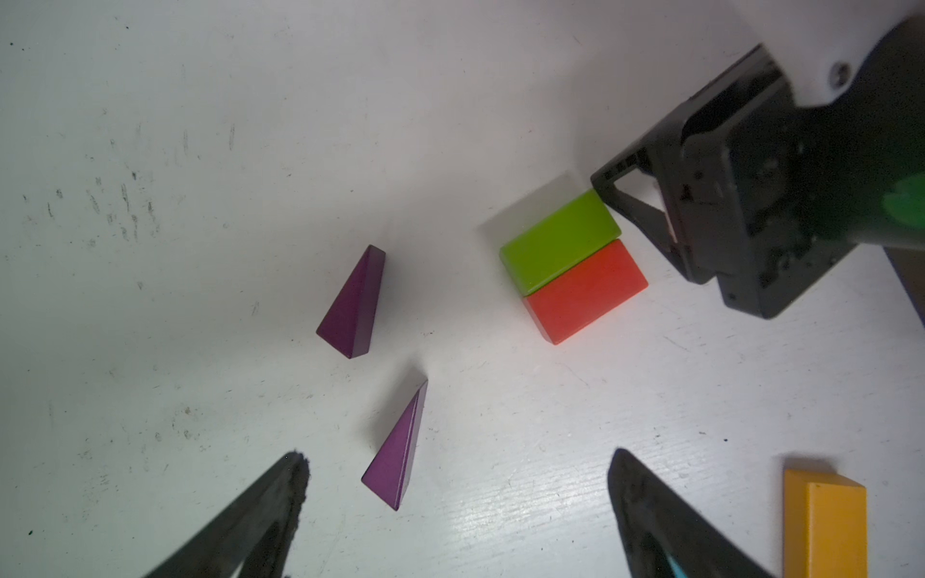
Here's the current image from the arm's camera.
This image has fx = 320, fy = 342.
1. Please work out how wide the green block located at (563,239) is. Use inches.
around 1.1 inches
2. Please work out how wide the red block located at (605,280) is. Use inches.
around 1.1 inches
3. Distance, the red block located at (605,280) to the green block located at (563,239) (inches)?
around 1.2 inches
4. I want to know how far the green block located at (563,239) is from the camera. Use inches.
around 7.0 inches
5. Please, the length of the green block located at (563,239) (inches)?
around 2.4 inches
